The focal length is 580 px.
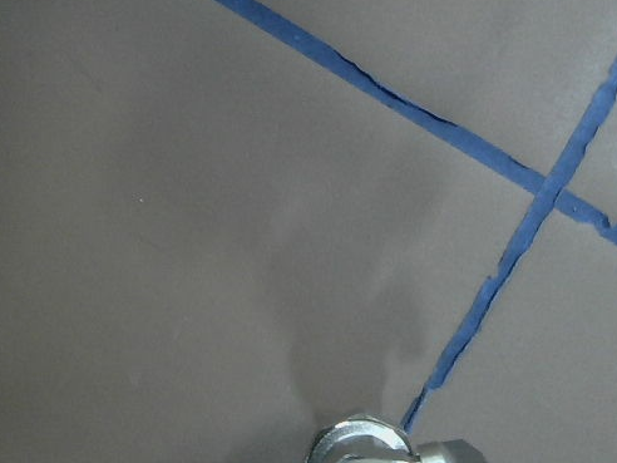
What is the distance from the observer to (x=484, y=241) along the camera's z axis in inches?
10.22

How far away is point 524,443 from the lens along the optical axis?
0.255m

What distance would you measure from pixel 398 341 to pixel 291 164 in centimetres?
9.3

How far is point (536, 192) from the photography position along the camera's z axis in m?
0.260

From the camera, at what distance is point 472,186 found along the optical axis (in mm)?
261

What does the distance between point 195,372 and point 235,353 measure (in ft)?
0.064

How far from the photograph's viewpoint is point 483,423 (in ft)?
0.840

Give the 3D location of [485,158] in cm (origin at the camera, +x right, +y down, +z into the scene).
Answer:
(8.0, -3.3, 26.1)

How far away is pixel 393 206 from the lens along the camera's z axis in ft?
0.858

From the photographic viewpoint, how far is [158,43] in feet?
0.877

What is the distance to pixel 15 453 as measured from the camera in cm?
26.0

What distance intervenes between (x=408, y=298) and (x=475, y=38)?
0.122m

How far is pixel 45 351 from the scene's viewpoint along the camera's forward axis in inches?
10.31

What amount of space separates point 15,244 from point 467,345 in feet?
0.676

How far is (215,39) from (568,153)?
0.169 metres

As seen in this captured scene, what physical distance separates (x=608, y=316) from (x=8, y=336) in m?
0.268

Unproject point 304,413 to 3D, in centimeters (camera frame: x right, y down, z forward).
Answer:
(-0.2, 8.0, 25.8)

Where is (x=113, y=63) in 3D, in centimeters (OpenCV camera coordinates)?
(-8.8, -7.6, 26.7)
